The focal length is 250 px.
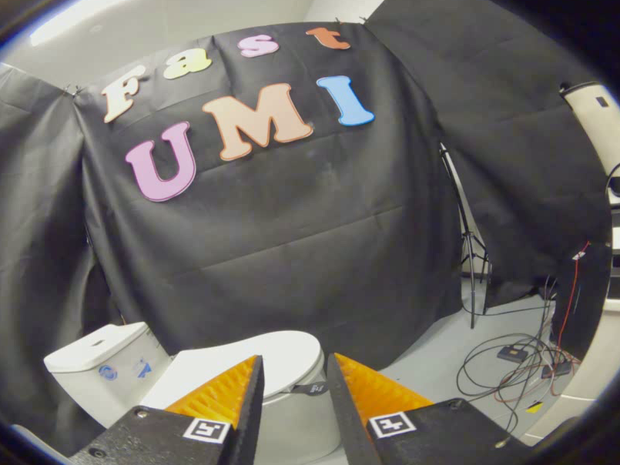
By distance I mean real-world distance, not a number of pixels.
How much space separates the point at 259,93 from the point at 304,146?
29.9 cm

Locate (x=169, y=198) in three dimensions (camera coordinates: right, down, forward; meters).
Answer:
(-0.476, -0.141, 0.740)

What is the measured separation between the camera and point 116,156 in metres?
0.710

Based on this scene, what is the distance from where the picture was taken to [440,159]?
0.914 m

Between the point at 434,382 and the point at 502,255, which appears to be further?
the point at 502,255

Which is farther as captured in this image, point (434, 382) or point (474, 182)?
point (474, 182)

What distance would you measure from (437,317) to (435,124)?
3.359ft

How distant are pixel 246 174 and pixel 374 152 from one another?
443 mm

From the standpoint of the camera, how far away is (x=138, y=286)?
723mm

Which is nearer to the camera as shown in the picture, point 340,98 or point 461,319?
point 340,98

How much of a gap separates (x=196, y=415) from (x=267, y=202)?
746mm

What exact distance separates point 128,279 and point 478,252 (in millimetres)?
1561

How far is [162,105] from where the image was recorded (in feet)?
2.312

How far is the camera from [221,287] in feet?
2.506

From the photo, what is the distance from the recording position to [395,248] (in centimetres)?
83.7

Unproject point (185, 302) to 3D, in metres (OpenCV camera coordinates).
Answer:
(-0.431, 0.276, 0.749)

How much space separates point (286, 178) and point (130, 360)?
77.5cm

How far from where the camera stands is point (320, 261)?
2.617 feet

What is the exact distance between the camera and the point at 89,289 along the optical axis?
54.1 centimetres

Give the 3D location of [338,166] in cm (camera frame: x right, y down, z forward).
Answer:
(9.6, -25.3, 80.1)

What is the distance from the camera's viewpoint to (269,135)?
0.763 meters
